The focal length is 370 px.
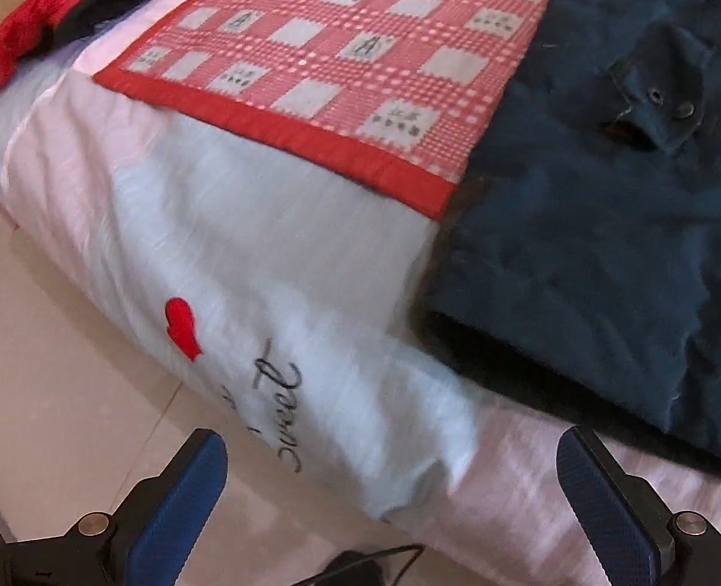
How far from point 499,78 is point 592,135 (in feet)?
0.271

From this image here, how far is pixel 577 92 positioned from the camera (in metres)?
0.211

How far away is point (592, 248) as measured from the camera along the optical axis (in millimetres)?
159

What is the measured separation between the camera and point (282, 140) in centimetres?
24.9

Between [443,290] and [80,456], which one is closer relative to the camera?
[443,290]

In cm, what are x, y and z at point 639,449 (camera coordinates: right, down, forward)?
(12.7, 7.2, 14.5)

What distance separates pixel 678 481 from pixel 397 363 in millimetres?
153

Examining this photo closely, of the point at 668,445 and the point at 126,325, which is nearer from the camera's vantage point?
the point at 668,445

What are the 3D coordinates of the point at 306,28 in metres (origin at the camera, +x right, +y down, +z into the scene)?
(-0.051, -0.233, 0.302)

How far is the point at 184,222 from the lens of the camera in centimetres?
24.1

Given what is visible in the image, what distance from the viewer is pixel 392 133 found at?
0.771 ft

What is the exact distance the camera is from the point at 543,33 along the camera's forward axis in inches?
9.45

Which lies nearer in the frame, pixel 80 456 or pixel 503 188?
pixel 503 188

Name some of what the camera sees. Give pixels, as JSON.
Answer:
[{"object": "coat", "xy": [693, 233]}]

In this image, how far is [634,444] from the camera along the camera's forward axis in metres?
0.145

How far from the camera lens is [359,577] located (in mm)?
516

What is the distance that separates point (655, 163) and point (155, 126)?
0.358 metres

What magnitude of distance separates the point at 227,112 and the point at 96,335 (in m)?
0.740
